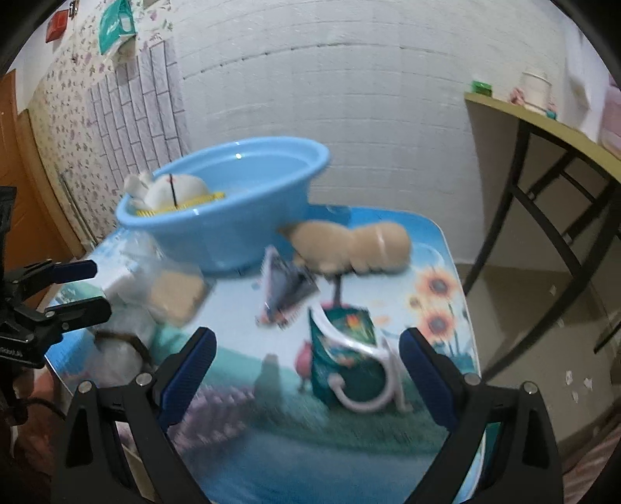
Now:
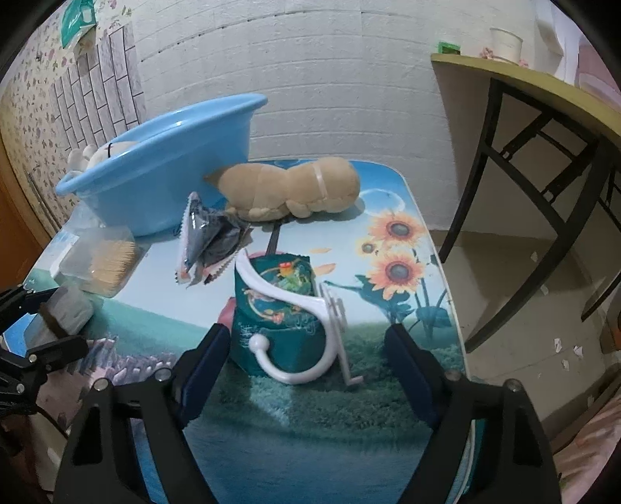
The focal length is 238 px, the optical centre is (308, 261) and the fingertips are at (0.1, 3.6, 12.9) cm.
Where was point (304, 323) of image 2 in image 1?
[369, 366]
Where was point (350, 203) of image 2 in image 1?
[403, 264]
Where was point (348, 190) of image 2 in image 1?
[403, 254]
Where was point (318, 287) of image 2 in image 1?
[378, 337]
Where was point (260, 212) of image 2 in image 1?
[328, 267]
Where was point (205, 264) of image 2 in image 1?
[280, 310]
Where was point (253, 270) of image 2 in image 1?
[328, 322]
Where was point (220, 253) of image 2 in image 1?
[294, 301]
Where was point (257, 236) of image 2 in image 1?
[323, 286]
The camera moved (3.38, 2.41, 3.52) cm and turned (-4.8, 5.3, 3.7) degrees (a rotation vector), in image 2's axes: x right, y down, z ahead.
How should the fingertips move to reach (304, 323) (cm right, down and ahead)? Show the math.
Same point in image 1: (369, 366)
Lens distortion: too large to triangulate
Estimated depth ≈ 12.0 cm
Right of the camera = (x - centre x) × depth / focal length = (304 - 308) × 12.0 / 238 = -0.2 cm
Down from the camera = (y - centre y) × depth / focal length = (323 - 261) × 12.0 / 238 = 3.1 cm
From the fingertips = (right, down, depth) - fingertips = (-0.2, 3.1, 12.0) - (0.1, 3.6, 12.9) = (-0.3, -0.5, -0.9) cm
Between the fingers? yes
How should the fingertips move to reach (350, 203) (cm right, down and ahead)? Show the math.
Same point in image 1: (403, 264)
Lens distortion: small
Corrected for the turn = (403, 264) rotated by (4.8, -5.3, -3.7) degrees = (378, 239)
Shift in y = 239 - 203 = 36 px
Pixels from centre = 239 - 261 = -22 px
Depth = (focal length × move down - pixels from centre × move ahead) / shift = (238 × 2.41 - (-22) × 3.52) / 36 = (573.58 - (-77.44)) / 36 = 651.02 / 36 = 18.1 cm
Right of the camera ≈ 3.3 cm
Down from the camera ≈ -4.6 cm
From the fingertips = (right, down, depth) - fingertips = (3.3, -4.6, 18.1) - (0.1, 3.6, 12.9) = (3.2, -8.2, 5.2) cm
Between the fingers? no
